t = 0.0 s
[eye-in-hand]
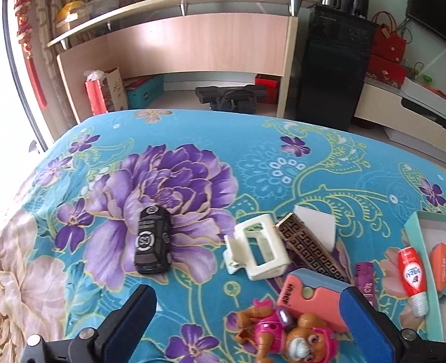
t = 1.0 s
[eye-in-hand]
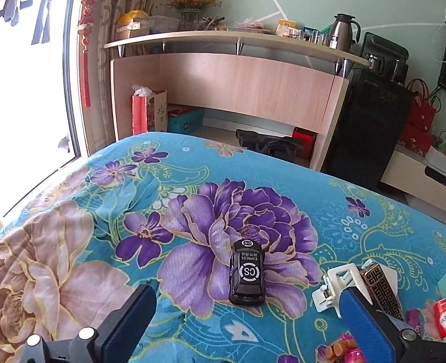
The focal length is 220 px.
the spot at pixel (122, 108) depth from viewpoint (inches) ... 49.4
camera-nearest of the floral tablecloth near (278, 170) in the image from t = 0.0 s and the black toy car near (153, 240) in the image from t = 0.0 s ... black toy car
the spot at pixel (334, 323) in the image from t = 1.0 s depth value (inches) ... 6.1
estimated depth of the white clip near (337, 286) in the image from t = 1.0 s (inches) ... 6.7
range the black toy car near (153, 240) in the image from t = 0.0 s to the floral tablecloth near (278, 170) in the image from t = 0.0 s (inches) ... 6.6
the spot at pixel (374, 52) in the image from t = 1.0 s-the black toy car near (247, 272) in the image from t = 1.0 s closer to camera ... black toy car near (247, 272) in the image from t = 1.0 s
